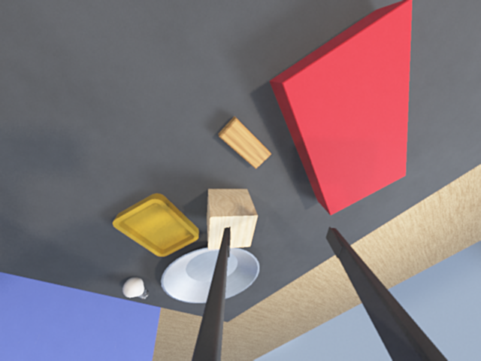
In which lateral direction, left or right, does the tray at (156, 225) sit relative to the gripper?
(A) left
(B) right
(A)

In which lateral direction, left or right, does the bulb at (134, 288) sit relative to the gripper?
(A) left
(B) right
(A)

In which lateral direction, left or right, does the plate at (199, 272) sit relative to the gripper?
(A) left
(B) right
(A)

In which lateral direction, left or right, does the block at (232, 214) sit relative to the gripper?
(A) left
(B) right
(A)

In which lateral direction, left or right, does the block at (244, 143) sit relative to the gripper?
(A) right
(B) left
(B)

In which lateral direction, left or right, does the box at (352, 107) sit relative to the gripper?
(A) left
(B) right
(B)

